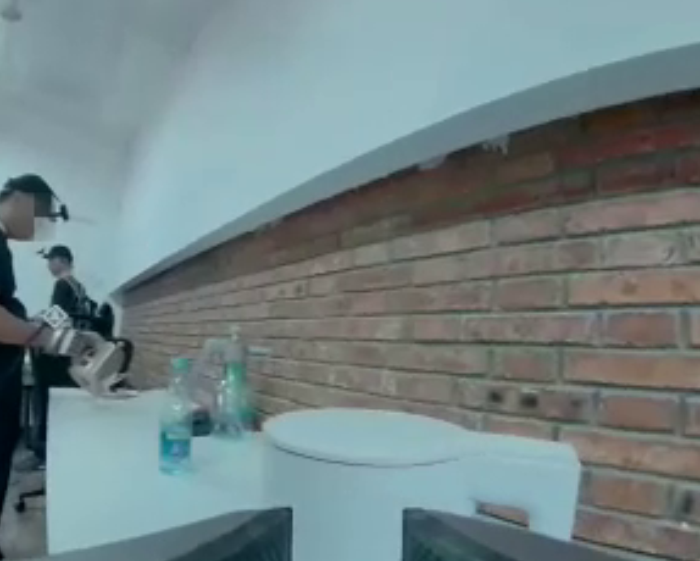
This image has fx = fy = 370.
For the log: distance between the spot at pixel (374, 293) and the spot at pixel (630, 450)? In centimetres, please. Tell me briefly. About 58.7cm.
Depth of the spot at pixel (245, 247) from the viewer? In centimetres, please. Tell me briefly. About 140.5cm.
For this image, determine the depth of the spot at pixel (657, 552). In centimetres, please. Tell me briefly. 33.1cm or so.
hey which is further back, the spot at pixel (630, 450) or the spot at pixel (362, 398)
Tell me briefly. The spot at pixel (362, 398) is the farther one.
What's the z-distance of the spot at pixel (564, 62) from the camera? In centimetres, please. Tell me briefly. Depth: 46.0cm.
Pick the nearer of the spot at pixel (74, 225) and the spot at pixel (374, 293). Tell me briefly. It's the spot at pixel (374, 293).
what is distance between the spot at pixel (362, 398) and the spot at pixel (74, 225)
In centimetres, please. Tell me briefly. approx 394.7cm
